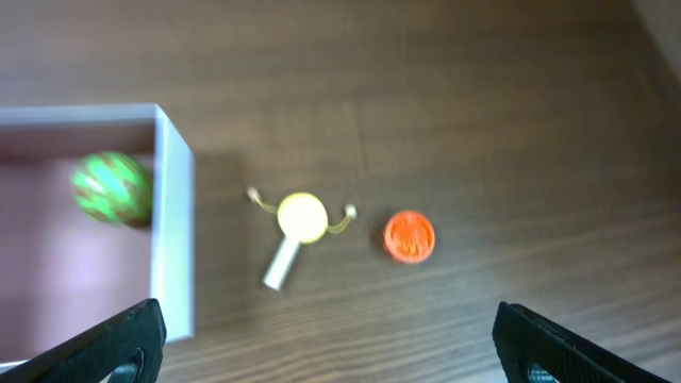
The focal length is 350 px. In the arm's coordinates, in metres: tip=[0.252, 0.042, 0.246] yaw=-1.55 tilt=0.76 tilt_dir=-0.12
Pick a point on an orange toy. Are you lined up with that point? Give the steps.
Orange toy: pixel (410, 233)
Where the gripper would land if it went straight down: (302, 308)
Error right in the image ≈ 0.105 m
Error up in the image ≈ 0.074 m
Image right, in the arm's axes = (cos(yaw), sin(yaw)) = (cos(-1.55), sin(-1.55)) = (0.021, -1.000)
Image up, in the arm's axes = (-sin(yaw), cos(yaw)) = (1.000, 0.021)
Move = error right × image right + error up × image up = 0.105 × (0.021, -1.000) + 0.074 × (1.000, 0.021) = (0.076, -0.103) m
Target = tip + move = (0.252, 0.042) + (0.076, -0.103) = (0.328, -0.061) m
Distance to move = √(0.076² + (-0.103)²) = 0.128 m
Lined up (within 0.02 m)? 0.128 ≥ 0.02, so no
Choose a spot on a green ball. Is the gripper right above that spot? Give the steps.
Green ball: pixel (112, 179)
Where the gripper would land if it went straight down: (302, 308)
Error right in the image ≈ -0.172 m
Error up in the image ≈ 0.105 m
Image right, in the arm's axes = (cos(yaw), sin(yaw)) = (cos(-1.55), sin(-1.55)) = (0.021, -1.000)
Image up, in the arm's axes = (-sin(yaw), cos(yaw)) = (1.000, 0.021)
Move = error right × image right + error up × image up = -0.172 × (0.021, -1.000) + 0.105 × (1.000, 0.021) = (0.101, 0.174) m
Target = tip + move = (0.252, 0.042) + (0.101, 0.174) = (0.353, 0.216) m
Distance to move = √(0.101² + 0.174²) = 0.201 m
Lined up (within 0.02 m)? 0.201 ≥ 0.02, so no
